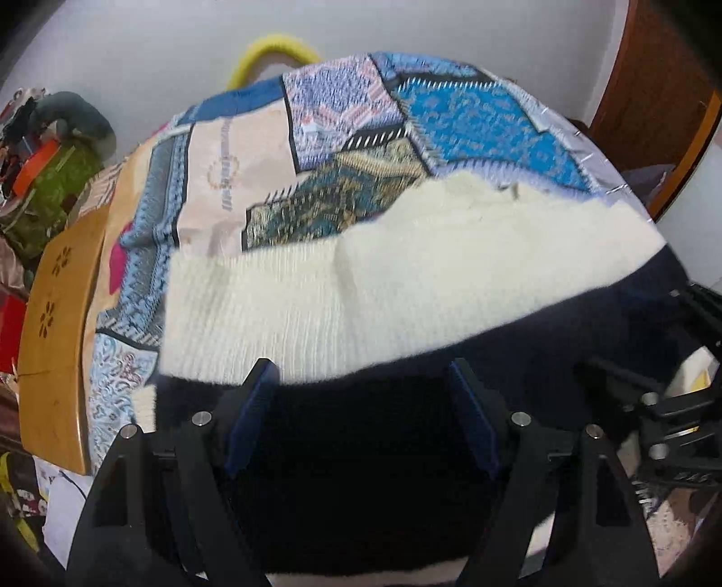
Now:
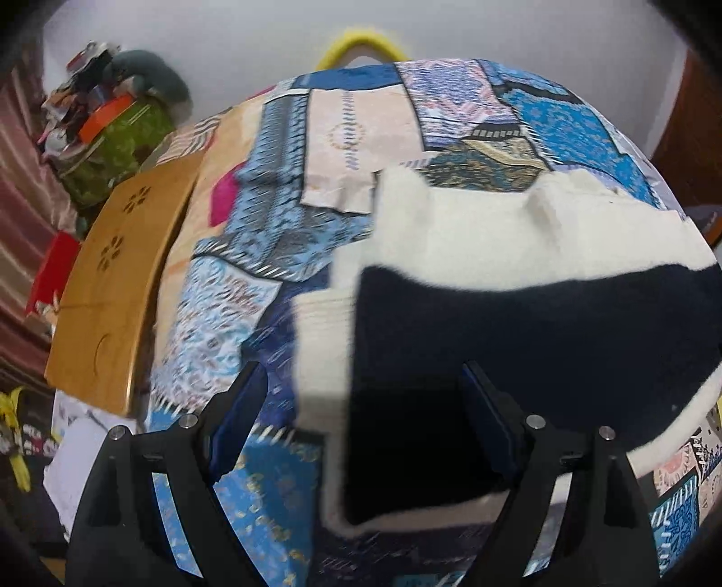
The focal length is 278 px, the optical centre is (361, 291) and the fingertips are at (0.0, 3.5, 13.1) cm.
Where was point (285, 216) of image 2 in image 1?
[164, 277]
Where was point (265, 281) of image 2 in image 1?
[147, 351]
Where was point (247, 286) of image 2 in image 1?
[134, 358]
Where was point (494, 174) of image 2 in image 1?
[360, 195]
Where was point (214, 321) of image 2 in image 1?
[112, 396]
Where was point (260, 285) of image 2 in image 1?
[143, 356]
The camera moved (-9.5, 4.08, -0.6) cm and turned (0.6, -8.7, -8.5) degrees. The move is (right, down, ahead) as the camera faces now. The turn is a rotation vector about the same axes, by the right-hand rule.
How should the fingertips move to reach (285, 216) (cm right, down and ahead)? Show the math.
Same point in image 1: (164, 277)
Lens distortion: too large to triangulate
Depth ≈ 30.1 cm
Right of the camera ≈ -8.7 cm
Down from the camera ≈ -8.5 cm
Offset = (right, down, depth) − fingertips = (-8.7, -8.5, 30.1) − (0.0, 3.5, 13.1) = (-8.7, -12.0, 17.0) cm
If I closed now, would that point be between the fingertips? no
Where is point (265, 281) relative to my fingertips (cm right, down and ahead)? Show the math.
Same point in image 1: (147, 351)
Lens distortion: too large to triangulate
Depth ≈ 24.3 cm
Right of the camera ≈ -8.8 cm
Down from the camera ≈ -0.9 cm
Offset = (right, down, depth) − fingertips = (-8.8, -0.9, 24.3) − (0.0, 3.5, 13.1) = (-8.8, -4.4, 11.2) cm
If I closed now, would that point be between the fingertips? no
